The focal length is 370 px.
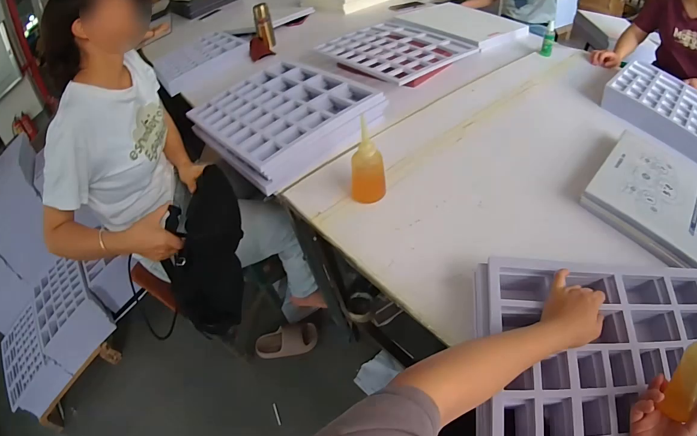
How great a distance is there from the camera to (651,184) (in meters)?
0.585

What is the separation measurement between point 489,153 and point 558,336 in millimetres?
476

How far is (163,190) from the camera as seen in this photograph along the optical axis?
810 millimetres

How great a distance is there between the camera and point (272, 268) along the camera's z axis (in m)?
1.343

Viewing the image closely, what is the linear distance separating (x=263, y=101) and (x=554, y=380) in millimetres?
870

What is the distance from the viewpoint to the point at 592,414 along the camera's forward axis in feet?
1.157

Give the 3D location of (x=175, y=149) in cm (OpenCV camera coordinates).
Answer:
(-45.7, -18.1, 87.7)

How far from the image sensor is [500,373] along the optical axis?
1.064ft

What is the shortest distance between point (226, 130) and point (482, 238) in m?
0.622

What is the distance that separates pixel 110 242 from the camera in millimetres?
591

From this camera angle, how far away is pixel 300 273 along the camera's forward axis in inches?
42.92

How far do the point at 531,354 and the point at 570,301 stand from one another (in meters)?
0.108

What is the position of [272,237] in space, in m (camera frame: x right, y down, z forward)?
(-0.201, 0.048, 0.958)

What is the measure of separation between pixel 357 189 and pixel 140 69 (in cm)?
61.6

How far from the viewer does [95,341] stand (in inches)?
46.63

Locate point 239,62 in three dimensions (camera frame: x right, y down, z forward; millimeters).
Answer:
(-422, -566, 1238)

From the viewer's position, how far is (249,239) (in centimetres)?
96.1
